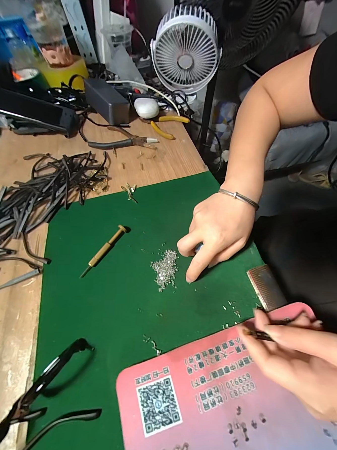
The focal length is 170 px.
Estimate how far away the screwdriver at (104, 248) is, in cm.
26.5
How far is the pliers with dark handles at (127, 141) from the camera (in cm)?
40.7
